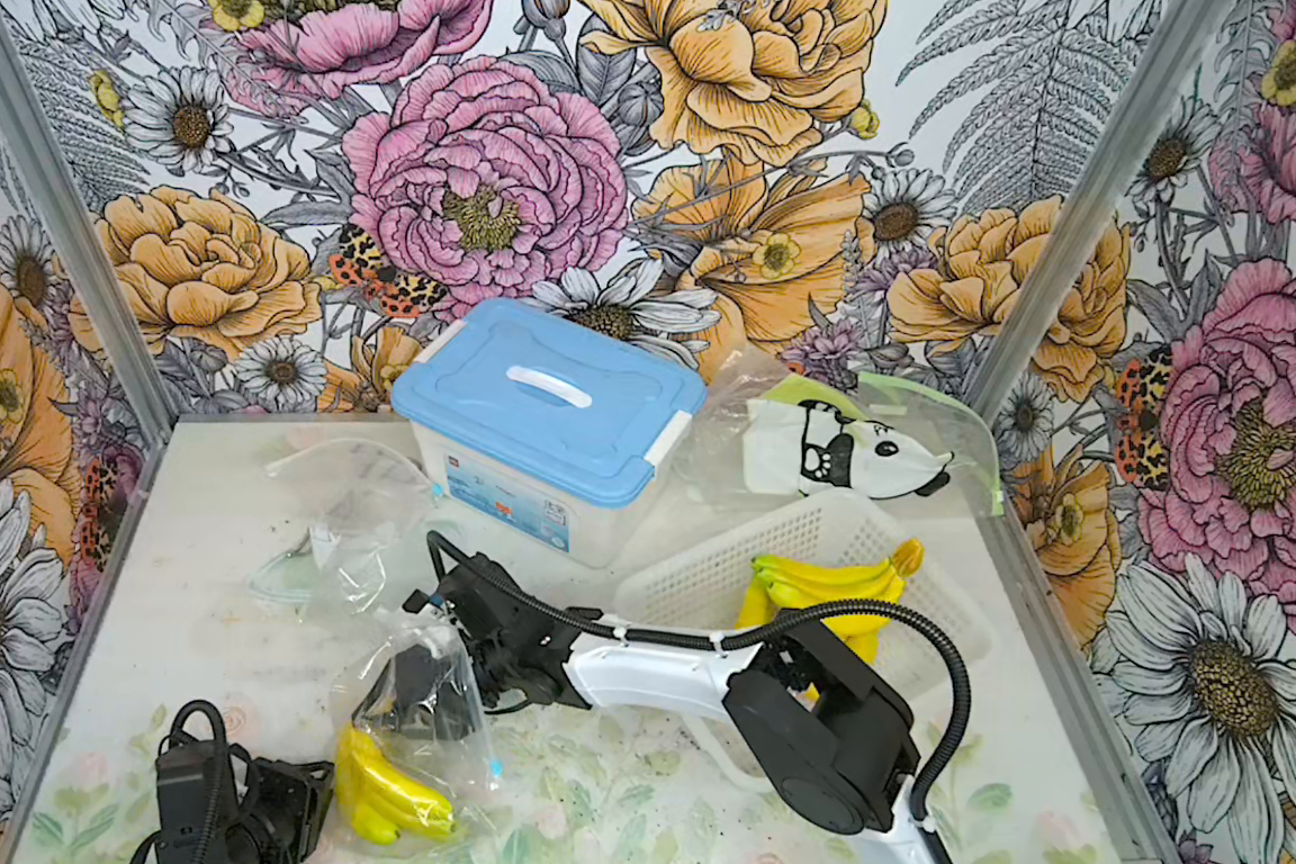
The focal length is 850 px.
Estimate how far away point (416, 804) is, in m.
0.775
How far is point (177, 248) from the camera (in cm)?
106.2
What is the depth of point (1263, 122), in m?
0.787
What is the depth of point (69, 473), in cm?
104.4
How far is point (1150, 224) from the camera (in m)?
0.933
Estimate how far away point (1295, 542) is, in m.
0.758
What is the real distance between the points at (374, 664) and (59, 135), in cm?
68.7
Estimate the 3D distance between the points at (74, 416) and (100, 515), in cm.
13.8
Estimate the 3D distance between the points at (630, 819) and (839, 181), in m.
0.766
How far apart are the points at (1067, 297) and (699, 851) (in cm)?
82.1
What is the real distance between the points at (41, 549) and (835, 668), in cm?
87.4
